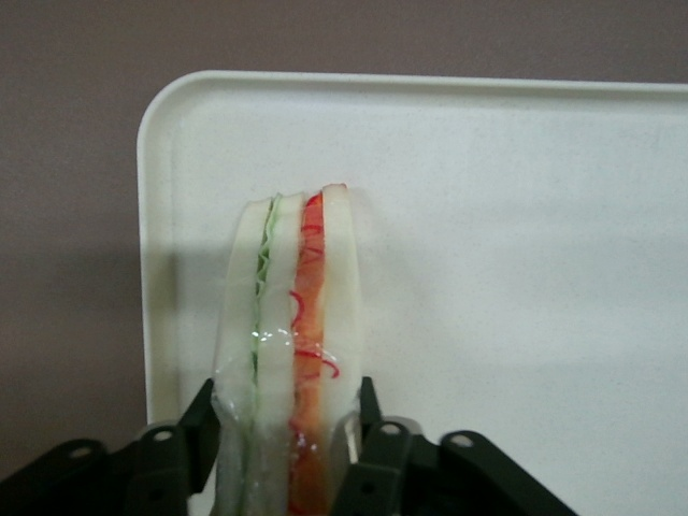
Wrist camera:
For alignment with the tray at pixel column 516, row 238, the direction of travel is right.
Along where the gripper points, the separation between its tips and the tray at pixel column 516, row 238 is 4.4cm.
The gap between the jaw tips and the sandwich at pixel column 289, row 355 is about 3.6cm.
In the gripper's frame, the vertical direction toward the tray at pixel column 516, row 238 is up.
